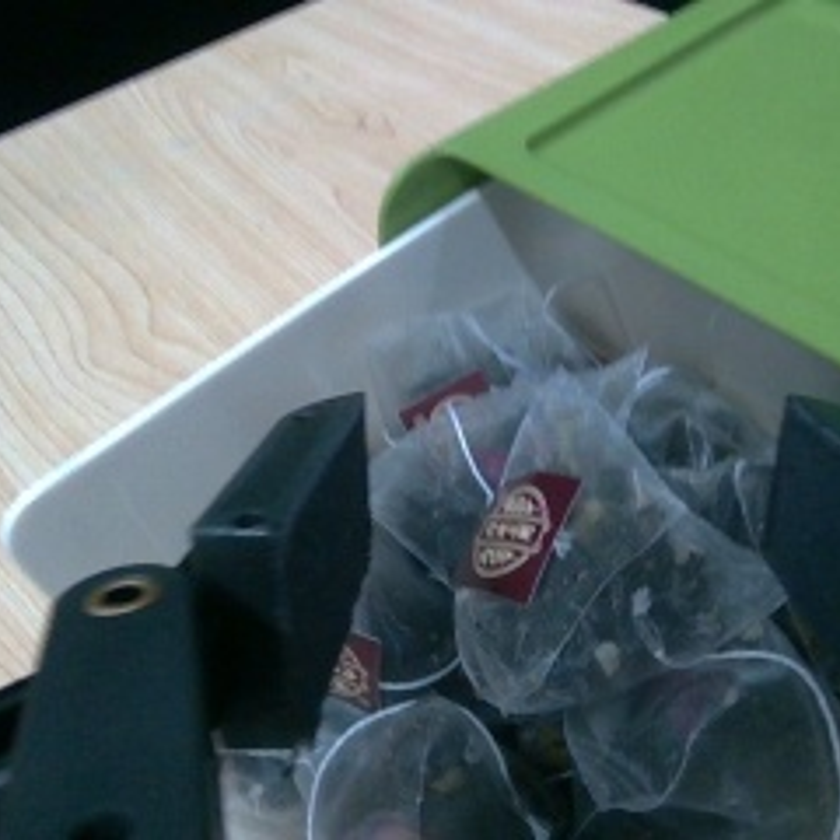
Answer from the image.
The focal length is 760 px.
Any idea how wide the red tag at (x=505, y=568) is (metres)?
0.011 metres.
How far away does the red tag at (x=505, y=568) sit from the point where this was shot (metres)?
0.116 metres.
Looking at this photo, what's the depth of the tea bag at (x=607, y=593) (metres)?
0.116 metres.
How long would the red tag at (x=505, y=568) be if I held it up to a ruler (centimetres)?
2.0 centimetres.
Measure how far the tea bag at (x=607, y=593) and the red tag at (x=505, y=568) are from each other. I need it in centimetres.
1.6 centimetres.
